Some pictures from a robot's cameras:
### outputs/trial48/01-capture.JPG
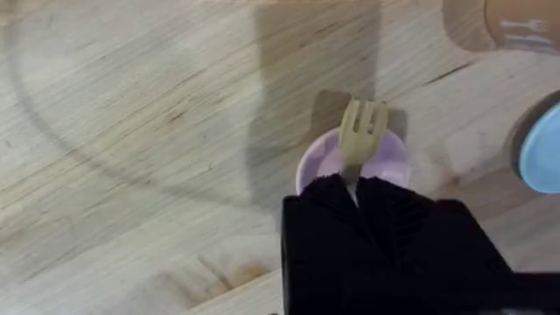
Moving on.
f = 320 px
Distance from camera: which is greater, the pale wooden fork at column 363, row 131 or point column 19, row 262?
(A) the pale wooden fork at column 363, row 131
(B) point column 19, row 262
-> (B) point column 19, row 262
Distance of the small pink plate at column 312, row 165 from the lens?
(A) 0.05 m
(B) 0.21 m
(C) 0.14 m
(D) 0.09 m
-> (B) 0.21 m
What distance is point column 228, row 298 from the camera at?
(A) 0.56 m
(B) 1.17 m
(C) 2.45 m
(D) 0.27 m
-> (D) 0.27 m
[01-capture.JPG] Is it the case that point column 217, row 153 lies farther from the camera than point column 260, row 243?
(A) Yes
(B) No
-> (B) No
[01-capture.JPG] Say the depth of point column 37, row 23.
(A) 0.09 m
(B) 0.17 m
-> (B) 0.17 m
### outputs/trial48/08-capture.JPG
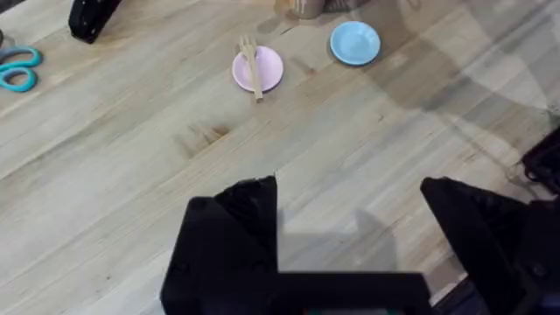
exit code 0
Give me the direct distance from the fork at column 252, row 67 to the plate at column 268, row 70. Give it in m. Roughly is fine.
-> 0.03 m
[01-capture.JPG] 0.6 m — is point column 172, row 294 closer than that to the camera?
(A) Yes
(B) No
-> (A) Yes
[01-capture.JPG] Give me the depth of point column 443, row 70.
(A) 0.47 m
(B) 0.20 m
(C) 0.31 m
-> (B) 0.20 m
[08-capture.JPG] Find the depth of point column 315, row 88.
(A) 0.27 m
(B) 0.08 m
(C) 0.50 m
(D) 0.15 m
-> (C) 0.50 m
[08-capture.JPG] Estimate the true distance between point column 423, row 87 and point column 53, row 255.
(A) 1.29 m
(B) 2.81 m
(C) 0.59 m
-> (C) 0.59 m
